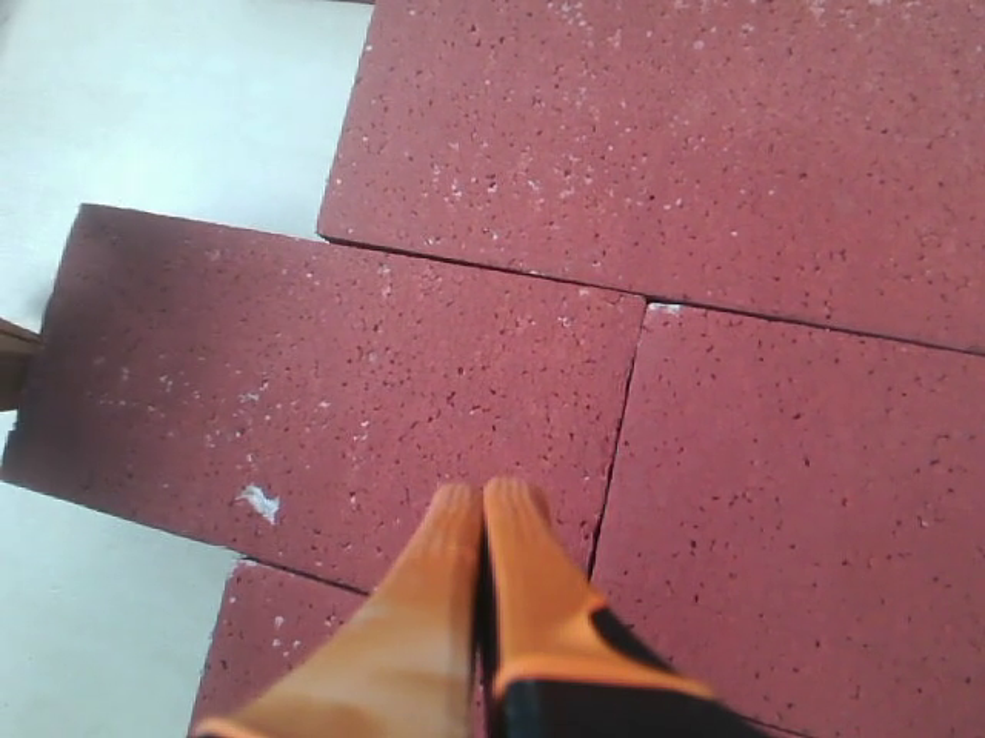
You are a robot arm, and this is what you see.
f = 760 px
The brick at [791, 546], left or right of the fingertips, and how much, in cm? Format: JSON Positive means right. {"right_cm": 9.3}
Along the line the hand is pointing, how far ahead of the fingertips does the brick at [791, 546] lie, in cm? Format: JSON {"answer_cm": 9.2}
